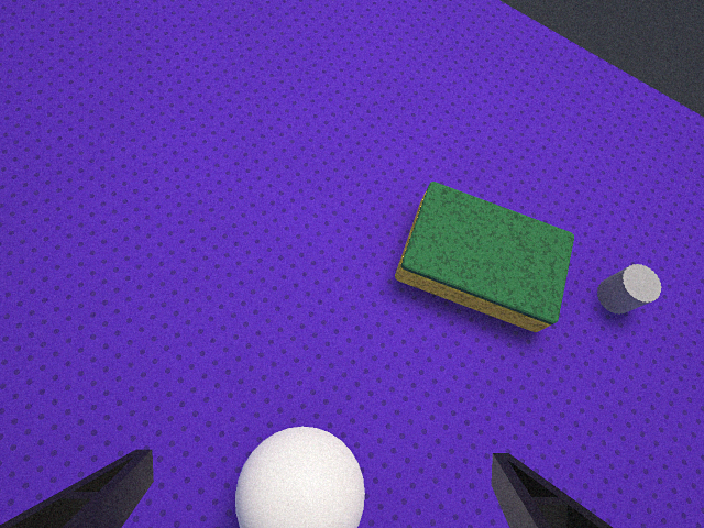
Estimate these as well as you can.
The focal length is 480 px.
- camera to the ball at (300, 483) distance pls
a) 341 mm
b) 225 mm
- b
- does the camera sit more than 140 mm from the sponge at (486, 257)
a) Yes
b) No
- a
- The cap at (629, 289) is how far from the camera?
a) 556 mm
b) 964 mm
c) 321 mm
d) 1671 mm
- c
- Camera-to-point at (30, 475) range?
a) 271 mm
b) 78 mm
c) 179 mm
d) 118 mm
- a
